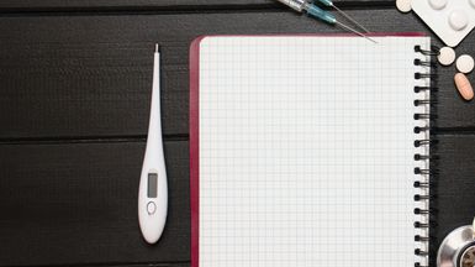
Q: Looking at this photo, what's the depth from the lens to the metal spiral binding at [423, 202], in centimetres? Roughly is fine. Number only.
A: 54
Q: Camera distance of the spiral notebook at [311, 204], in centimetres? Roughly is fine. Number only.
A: 55
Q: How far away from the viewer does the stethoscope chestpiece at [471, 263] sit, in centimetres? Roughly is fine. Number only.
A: 53
